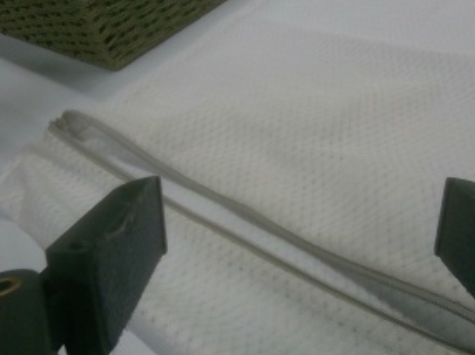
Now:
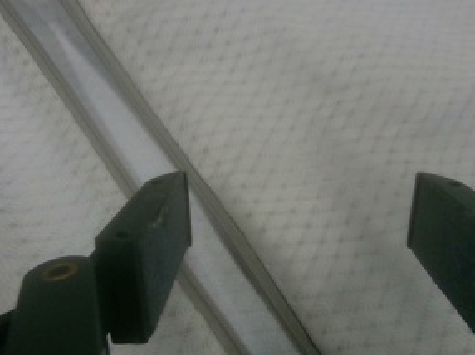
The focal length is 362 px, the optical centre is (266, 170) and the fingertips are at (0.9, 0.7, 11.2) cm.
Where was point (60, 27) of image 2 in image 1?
[114, 157]
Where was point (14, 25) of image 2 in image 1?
[94, 160]
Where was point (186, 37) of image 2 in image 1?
[189, 134]
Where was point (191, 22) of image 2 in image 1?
[189, 127]
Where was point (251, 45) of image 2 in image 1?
[224, 127]
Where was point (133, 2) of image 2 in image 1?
[155, 128]
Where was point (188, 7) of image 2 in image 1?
[185, 121]
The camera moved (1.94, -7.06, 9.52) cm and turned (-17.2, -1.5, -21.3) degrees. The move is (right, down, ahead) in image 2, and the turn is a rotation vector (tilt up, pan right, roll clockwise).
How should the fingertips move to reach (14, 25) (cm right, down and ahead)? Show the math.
Same point in image 1: (94, 160)
Lens distortion: small
Without the rotation = (94, 160) rotated by (17.2, 1.5, 21.3) degrees = (129, -16)
Disparity in x = 129 - 14 = 115 px
Pixels from centre = 129 - 266 = -137 px
Depth = (focal length × move right - pixels from centre × move ahead) / disparity = (362 × 1.94 - (-137) × 9.52) / 115 = (702.28 - (-1304.24)) / 115 = 2006.52 / 115 = 17.4 cm
Right of the camera ≈ -12.3 cm
Down from the camera ≈ -7.0 cm
From the fingertips = (right, down, depth) - fingertips = (-12.3, -7.0, 17.4) - (0.9, 0.7, 11.2) = (-13.2, -7.7, 6.2) cm
If I closed now, would that point be between the fingertips? no
